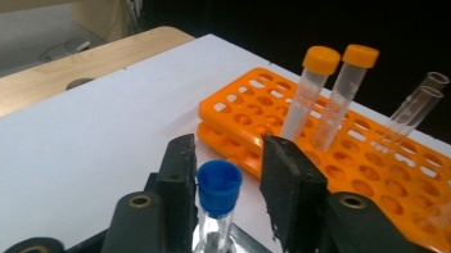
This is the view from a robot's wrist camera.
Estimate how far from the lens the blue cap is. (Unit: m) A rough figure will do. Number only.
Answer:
0.09
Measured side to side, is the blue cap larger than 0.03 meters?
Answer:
no
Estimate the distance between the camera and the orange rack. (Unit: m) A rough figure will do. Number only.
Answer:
0.23
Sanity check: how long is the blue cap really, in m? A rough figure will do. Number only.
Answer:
0.02
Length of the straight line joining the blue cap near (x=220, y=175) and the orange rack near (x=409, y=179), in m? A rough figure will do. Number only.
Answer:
0.22
